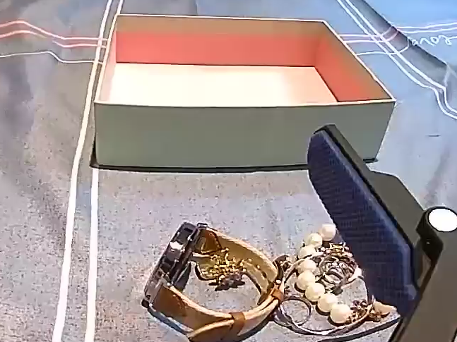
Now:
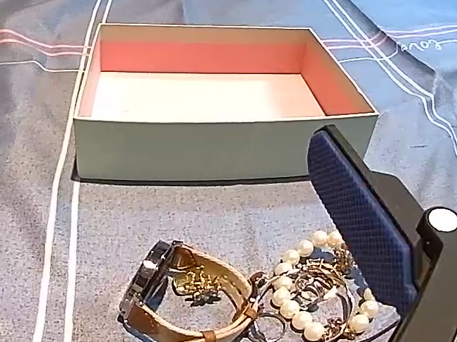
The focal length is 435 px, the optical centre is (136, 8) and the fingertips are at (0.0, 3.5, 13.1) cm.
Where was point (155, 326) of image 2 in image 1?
[183, 308]
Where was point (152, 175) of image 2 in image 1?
[172, 162]
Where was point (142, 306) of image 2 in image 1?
[170, 287]
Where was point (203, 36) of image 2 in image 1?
[218, 27]
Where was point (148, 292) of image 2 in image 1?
[173, 276]
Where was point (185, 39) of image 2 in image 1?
[200, 30]
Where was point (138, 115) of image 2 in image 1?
[159, 101]
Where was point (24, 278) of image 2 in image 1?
[44, 264]
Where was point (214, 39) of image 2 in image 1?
[229, 31]
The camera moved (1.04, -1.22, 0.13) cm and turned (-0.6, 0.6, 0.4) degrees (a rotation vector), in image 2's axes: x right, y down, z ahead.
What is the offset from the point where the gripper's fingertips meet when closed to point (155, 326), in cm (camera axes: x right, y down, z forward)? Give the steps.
In image 1: (183, 308)
Lens distortion: too large to triangulate
Depth by eye ≈ 14.7 cm
Right of the camera ≈ 0.8 cm
Down from the camera ≈ 13.4 cm
From the fingertips = (right, down, depth) − fingertips = (0.8, 13.4, 14.7) − (0.0, 3.5, 13.1) = (0.8, 9.9, 1.6) cm
Is that point where the fingertips would close? no
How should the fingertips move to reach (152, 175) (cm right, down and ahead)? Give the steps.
In image 1: (172, 162)
Lens distortion: too large to triangulate
Depth by eye ≈ 26.4 cm
Right of the camera ≈ 1.1 cm
Down from the camera ≈ 10.7 cm
From the fingertips = (right, down, depth) − fingertips = (1.1, 10.7, 26.4) − (0.0, 3.5, 13.1) = (1.1, 7.2, 13.3) cm
Is that point where the fingertips would close? no
